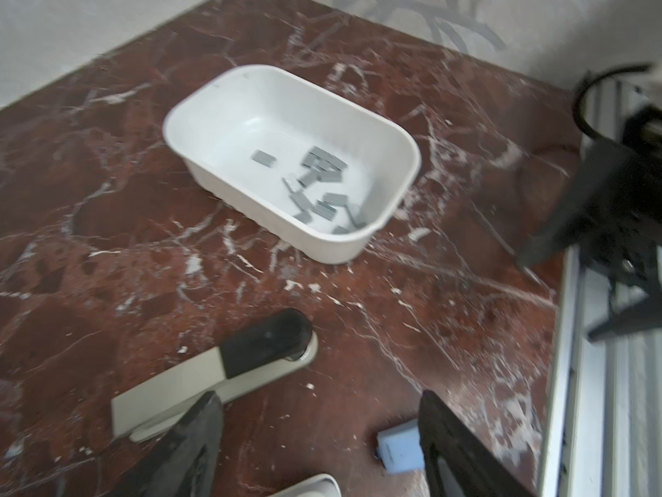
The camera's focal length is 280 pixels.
If the blue stapler at (399, 447) and the black stapler at (225, 365) got mixed up and traded places, where would the blue stapler at (399, 447) sit relative to the black stapler at (225, 365) afterward, left or right?
=> left
If a person has spotted the blue stapler at (399, 447), is looking leftward in the picture the right advice for finding the black stapler at (225, 365)?
=> yes
Cropping slivers off the image's lower edge, which object is lost sooner, the blue stapler at (399, 447) or the black stapler at (225, 365)?
=> the blue stapler
